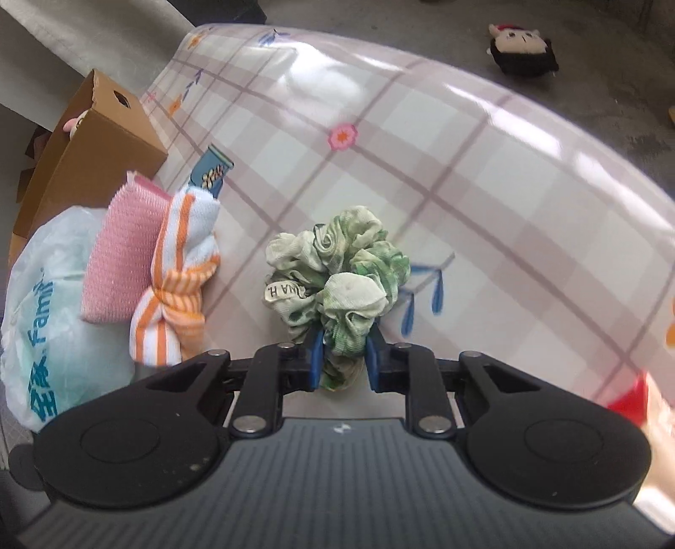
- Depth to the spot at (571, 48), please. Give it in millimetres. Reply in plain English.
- The distance between the lens and the spot at (571, 48) is 537 millimetres.
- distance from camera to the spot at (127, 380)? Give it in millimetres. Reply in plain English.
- Looking through the camera, the spot at (127, 380) is about 211 millimetres away.
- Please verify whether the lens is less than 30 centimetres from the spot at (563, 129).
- Yes.
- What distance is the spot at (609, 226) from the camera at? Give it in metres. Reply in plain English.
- The z-distance from the camera to the spot at (609, 226) is 0.126 metres.
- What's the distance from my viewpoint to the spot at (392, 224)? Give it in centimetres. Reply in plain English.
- The camera sees the spot at (392, 224) at a depth of 18.2 centimetres.
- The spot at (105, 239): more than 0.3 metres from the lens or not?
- No.
